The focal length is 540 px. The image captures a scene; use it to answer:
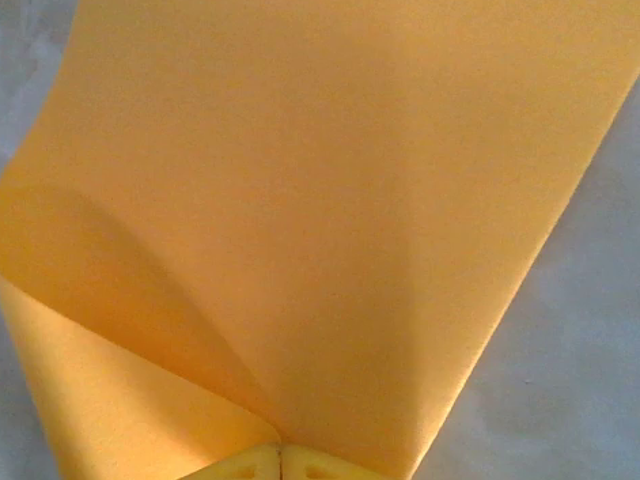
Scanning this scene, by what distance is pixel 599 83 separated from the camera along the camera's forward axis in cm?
7.3

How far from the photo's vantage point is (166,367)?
0.098 metres

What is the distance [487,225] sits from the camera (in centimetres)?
7.9

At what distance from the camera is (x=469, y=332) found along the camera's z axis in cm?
8.0

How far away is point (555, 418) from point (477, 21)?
0.057 metres

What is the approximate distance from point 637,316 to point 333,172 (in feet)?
0.152

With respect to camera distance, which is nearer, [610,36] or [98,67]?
[610,36]

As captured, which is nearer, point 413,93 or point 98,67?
point 413,93

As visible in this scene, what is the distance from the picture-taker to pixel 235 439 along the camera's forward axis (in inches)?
3.67

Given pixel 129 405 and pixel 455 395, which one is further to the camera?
pixel 129 405

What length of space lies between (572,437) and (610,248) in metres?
0.027

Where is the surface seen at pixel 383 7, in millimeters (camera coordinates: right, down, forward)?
(9, -35, 83)

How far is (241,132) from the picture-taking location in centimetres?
9.1

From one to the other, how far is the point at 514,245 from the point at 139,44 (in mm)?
75

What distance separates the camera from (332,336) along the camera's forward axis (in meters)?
0.086

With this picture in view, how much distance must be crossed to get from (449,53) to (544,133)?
0.018m

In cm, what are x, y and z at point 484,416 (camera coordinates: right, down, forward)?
(2.4, 2.6, 8.0)

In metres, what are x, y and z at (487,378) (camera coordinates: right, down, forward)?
(0.024, 0.020, 0.080)

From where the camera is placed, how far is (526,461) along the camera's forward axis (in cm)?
7.8

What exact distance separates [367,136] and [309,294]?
0.087ft

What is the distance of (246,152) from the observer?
91mm
